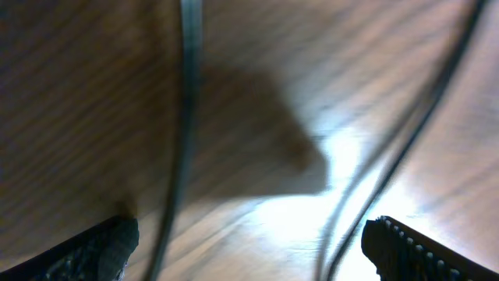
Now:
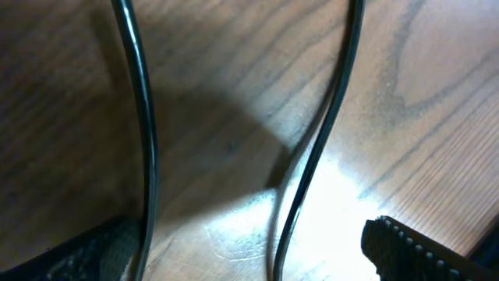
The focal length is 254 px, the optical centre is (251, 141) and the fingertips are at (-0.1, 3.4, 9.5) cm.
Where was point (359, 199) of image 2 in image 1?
[416, 215]
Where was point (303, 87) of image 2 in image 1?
[393, 92]
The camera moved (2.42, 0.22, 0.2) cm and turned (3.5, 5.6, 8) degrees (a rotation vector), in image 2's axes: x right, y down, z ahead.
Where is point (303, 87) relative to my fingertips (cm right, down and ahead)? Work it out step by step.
Same point in image 1: (393, 92)
Lens distortion: small
With the camera's turn undone = (393, 92) rotated by (-3.5, -5.6, -8) degrees = (354, 93)
Shift in x = 354 - 303 = 51 px
Pixels from centre = 354 - 251 = 103 px
Depth = (focal length · move right - pixels from centre · move ahead) / shift = (254 · 2.42 - 103 · 0.2) / 51 = (614.68 - 20.6) / 51 = 594.08 / 51 = 11.6 cm
Right of the camera = (x - centre x) · depth / focal length = (303 - 251) · 11.6 / 254 = 2.4 cm
Down from the camera = (y - centre y) · depth / focal length = (87 - 141) · 11.6 / 254 = -2.5 cm
Offset = (right, down, depth) - fingertips = (2.4, -2.5, 11.6) - (-0.1, 3.4, 9.5) = (2.5, -5.9, 2.1) cm
Between the fingers? no
